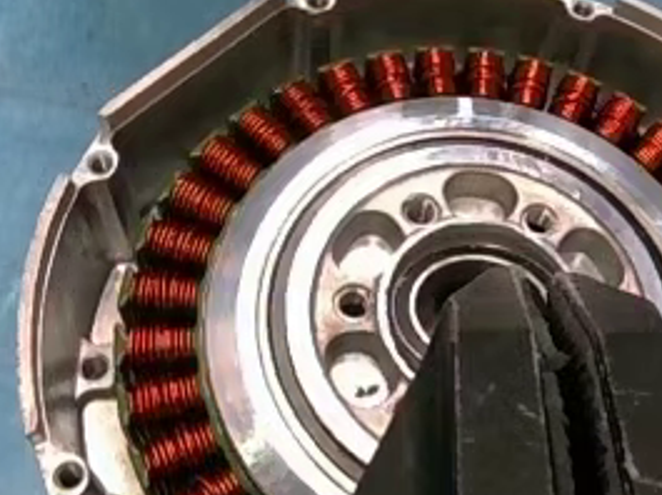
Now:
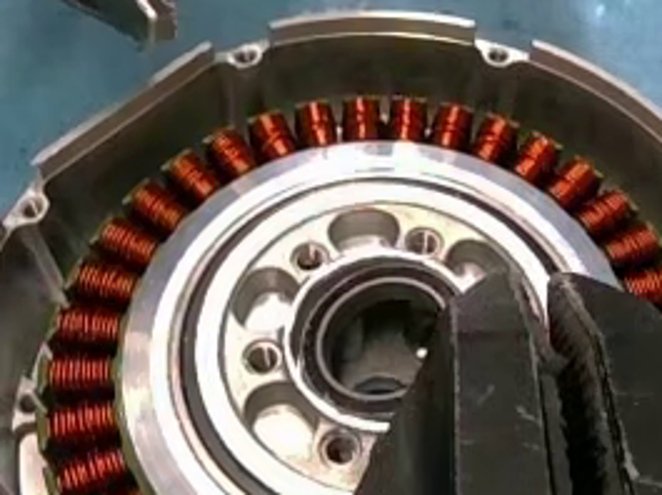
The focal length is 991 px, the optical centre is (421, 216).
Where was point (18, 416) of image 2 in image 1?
[83, 380]
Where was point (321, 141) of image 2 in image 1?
[396, 95]
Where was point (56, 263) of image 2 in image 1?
[121, 222]
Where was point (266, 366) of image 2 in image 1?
[350, 335]
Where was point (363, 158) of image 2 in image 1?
[440, 116]
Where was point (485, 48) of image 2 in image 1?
[569, 0]
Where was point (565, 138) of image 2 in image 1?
[648, 99]
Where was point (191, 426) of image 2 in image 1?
[279, 400]
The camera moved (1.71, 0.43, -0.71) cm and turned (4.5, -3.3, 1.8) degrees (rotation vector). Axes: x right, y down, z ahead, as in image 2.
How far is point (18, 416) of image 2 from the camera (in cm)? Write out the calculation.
In image 1: (83, 380)
Lens distortion: small
Corrected for the turn = (83, 380) rotated by (-4.5, 3.3, -1.8) degrees = (147, 467)
Disparity in x = 147 - 18 = 129 px
Pixels from centre = 147 - 421 = -274 px
Depth = (focal length × move right - pixels from centre × move ahead) / disparity = (991 × 1.71 - (-274) × (-0.71)) / 129 = (1694.61 - 194.54) / 129 = 1500.07 / 129 = 11.6 cm
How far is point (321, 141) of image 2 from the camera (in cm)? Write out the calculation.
In image 1: (396, 95)
Lens distortion: small
Corrected for the turn = (396, 95) rotated by (-4.5, 3.3, -1.8) degrees = (451, 173)
Disparity in x = 451 - 321 = 130 px
Pixels from centre = 451 - 421 = 30 px
Depth = (focal length × move right - pixels from centre × move ahead) / disparity = (991 × 1.71 - 30 × (-0.71)) / 130 = (1694.61 - (-21.3)) / 130 = 1715.91 / 130 = 13.2 cm
